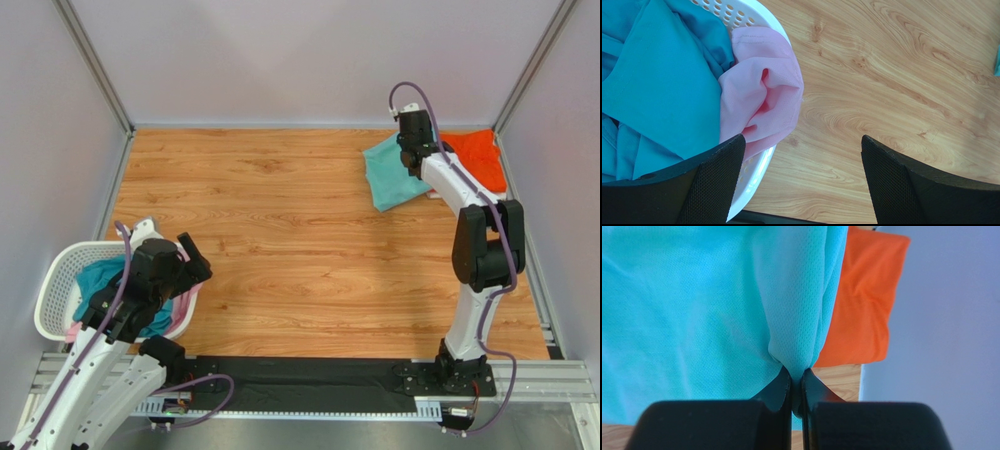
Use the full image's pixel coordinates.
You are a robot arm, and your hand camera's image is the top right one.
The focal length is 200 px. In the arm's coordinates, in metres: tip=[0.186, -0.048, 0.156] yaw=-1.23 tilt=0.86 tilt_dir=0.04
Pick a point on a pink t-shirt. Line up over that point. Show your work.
Pink t-shirt: pixel (763, 100)
Going straight down, the gripper lands at: (786, 130)
Gap right in the image ≈ -0.022 m
Gap up in the image ≈ 0.029 m
Image right, in the arm's axes = (cos(yaw), sin(yaw)) = (cos(-1.23), sin(-1.23)) = (0.334, -0.942)
Image up, in the arm's axes = (-sin(yaw), cos(yaw)) = (0.942, 0.334)
Move = gap right · image right + gap up · image up = -0.022 · (0.334, -0.942) + 0.029 · (0.942, 0.334) = (0.020, 0.030) m
Target = tip + move = (0.186, -0.048) + (0.020, 0.030) = (0.206, -0.018) m
Length of the move = √(0.020² + 0.030²) = 0.036 m
Lined up already (within 0.02 m)? 0.036 ≥ 0.02, so no
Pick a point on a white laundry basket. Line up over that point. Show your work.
White laundry basket: pixel (758, 170)
Going straight down, the gripper lands at: (786, 130)
Gap right in the image ≈ -0.025 m
Gap up in the image ≈ -0.042 m
Image right, in the arm's axes = (cos(yaw), sin(yaw)) = (cos(-1.23), sin(-1.23)) = (0.334, -0.942)
Image up, in the arm's axes = (-sin(yaw), cos(yaw)) = (0.942, 0.334)
Move = gap right · image right + gap up · image up = -0.025 · (0.334, -0.942) + (-0.042) · (0.942, 0.334) = (-0.048, 0.010) m
Target = tip + move = (0.186, -0.048) + (-0.048, 0.010) = (0.138, -0.038) m
Length of the move = √((-0.048)² + 0.010²) = 0.049 m
Lined up already (within 0.02 m)? 0.049 ≥ 0.02, so no
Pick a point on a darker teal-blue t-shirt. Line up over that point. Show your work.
Darker teal-blue t-shirt: pixel (658, 84)
Going straight down, the gripper lands at: (786, 130)
Gap right in the image ≈ -0.113 m
Gap up in the image ≈ 0.043 m
Image right, in the arm's axes = (cos(yaw), sin(yaw)) = (cos(-1.23), sin(-1.23)) = (0.334, -0.942)
Image up, in the arm's axes = (-sin(yaw), cos(yaw)) = (0.942, 0.334)
Move = gap right · image right + gap up · image up = -0.113 · (0.334, -0.942) + 0.043 · (0.942, 0.334) = (0.003, 0.121) m
Target = tip + move = (0.186, -0.048) + (0.003, 0.121) = (0.189, 0.073) m
Length of the move = √(0.003² + 0.121²) = 0.121 m
Lined up already (within 0.02 m)? 0.121 ≥ 0.02, so no
